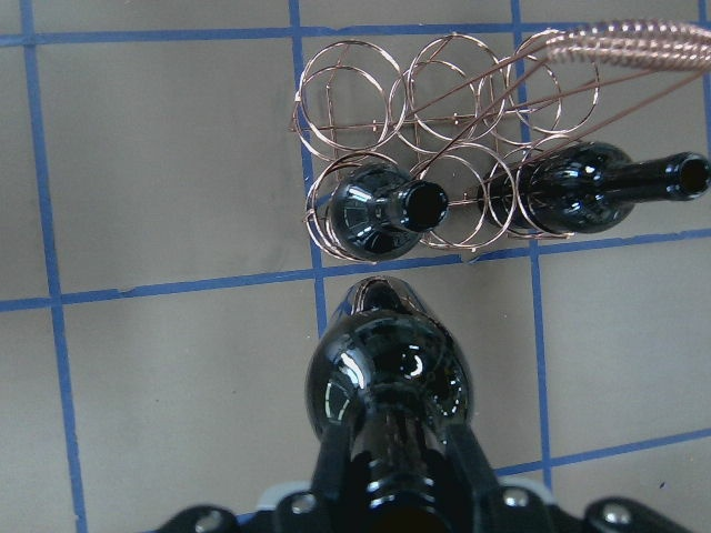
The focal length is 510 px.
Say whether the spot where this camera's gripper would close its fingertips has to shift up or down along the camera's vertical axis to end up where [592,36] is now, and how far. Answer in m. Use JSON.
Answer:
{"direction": "up", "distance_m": 0.156}

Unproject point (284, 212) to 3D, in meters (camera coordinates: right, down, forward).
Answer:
(-0.076, -0.050, 0.510)

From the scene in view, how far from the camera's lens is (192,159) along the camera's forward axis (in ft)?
1.612

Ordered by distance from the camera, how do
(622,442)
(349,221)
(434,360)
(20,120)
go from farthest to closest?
(622,442), (20,120), (349,221), (434,360)

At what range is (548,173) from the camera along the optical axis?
41.0cm

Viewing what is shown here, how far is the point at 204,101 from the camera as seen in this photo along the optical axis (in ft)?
1.612

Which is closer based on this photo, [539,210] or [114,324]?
[539,210]

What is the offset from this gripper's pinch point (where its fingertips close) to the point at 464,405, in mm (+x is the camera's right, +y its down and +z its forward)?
(29, -5, 40)

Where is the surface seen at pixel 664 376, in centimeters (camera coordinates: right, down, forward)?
(35.4, 13.3, 59.9)

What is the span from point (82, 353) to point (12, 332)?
0.207ft

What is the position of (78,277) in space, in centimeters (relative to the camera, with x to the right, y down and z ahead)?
(-26.4, 1.3, 47.7)

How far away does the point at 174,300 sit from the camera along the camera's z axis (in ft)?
1.620

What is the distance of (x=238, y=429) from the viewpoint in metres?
0.510

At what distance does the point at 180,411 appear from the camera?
0.499 meters

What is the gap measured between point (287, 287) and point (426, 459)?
1.287ft

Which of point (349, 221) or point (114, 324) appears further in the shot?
point (114, 324)

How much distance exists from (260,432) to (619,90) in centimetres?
53.7

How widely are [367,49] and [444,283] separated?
253 mm

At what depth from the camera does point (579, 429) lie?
580 mm

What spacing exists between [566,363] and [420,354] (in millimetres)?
433

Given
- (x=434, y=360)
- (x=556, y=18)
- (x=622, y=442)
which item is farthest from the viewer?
(x=622, y=442)

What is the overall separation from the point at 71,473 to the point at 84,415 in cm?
5.6

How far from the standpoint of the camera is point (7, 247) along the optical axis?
464mm

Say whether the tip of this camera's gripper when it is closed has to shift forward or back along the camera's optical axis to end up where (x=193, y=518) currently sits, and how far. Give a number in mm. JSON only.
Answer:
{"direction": "back", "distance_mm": 54}

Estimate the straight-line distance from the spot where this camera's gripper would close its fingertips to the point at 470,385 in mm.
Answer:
60

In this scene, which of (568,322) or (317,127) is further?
(568,322)

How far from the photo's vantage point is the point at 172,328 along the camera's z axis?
19.46 inches
